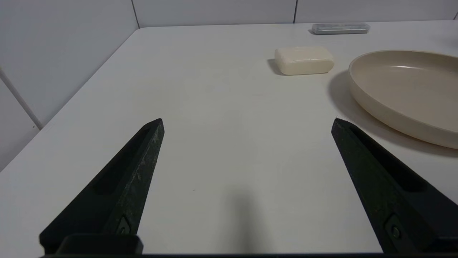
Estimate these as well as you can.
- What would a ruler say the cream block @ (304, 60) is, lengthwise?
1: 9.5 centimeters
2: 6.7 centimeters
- 1
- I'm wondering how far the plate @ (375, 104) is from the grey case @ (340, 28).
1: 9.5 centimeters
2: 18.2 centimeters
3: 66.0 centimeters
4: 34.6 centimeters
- 4
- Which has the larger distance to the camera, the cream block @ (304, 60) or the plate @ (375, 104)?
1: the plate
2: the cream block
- 2
